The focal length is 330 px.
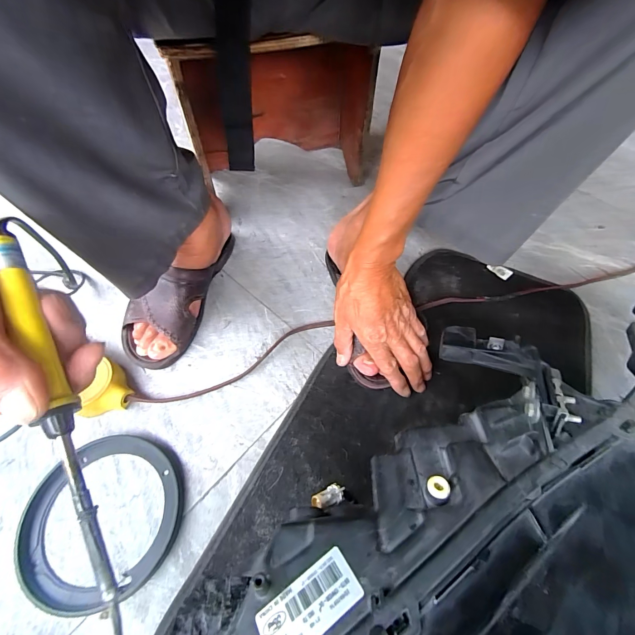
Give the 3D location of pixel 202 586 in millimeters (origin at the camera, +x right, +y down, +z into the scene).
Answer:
(-76, 176, 220)

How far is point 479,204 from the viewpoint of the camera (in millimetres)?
358

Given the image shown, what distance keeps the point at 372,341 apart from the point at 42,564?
0.404m

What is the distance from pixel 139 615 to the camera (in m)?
0.316

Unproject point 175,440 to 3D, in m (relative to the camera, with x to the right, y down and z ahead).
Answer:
(-0.169, 0.147, 0.399)

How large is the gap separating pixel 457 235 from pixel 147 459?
1.460 feet

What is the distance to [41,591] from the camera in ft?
1.051

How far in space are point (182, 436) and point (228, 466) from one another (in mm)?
69

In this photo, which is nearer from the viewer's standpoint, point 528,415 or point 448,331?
point 528,415

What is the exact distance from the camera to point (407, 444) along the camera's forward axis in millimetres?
260

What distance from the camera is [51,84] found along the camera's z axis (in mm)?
198

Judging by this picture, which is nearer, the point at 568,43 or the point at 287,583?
the point at 287,583

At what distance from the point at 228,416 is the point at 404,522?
261 millimetres

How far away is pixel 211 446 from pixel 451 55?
1.443ft

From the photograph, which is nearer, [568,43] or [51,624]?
[568,43]

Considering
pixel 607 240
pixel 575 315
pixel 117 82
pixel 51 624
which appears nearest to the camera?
pixel 117 82

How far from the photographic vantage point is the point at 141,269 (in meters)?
0.349

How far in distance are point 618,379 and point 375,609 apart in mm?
464

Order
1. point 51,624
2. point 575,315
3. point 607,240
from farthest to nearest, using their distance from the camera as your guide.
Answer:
point 607,240 → point 575,315 → point 51,624

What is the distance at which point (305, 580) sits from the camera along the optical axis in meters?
0.203

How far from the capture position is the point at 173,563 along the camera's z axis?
1.109 feet

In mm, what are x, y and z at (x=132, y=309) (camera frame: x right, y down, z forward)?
(-253, -11, 459)

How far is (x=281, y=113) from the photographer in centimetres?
56.9
